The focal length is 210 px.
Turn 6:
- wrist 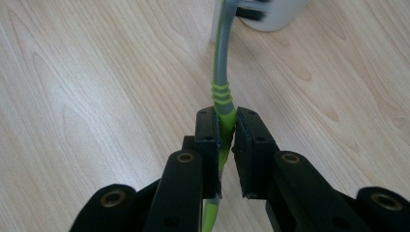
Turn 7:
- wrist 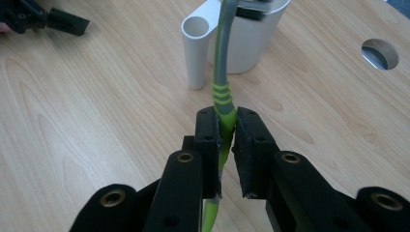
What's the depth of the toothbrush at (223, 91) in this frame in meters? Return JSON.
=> {"estimate_m": 0.084}
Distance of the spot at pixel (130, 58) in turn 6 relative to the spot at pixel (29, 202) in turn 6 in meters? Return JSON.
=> {"estimate_m": 0.154}
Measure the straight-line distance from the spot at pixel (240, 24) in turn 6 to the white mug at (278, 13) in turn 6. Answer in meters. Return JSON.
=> {"estimate_m": 0.043}
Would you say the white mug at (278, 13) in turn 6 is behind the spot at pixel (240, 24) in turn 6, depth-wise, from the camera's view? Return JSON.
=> {"estimate": false}
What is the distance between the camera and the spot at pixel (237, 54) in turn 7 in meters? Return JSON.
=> {"estimate_m": 0.217}
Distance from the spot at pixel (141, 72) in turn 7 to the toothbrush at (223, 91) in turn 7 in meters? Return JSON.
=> {"estimate_m": 0.195}
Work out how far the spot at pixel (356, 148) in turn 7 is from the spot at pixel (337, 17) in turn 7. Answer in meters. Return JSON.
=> {"estimate_m": 0.191}
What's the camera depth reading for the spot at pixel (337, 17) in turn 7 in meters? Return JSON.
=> {"estimate_m": 0.299}
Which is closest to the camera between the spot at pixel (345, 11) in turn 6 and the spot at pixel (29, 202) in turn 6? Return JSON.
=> {"estimate": "spot at pixel (29, 202) in turn 6"}
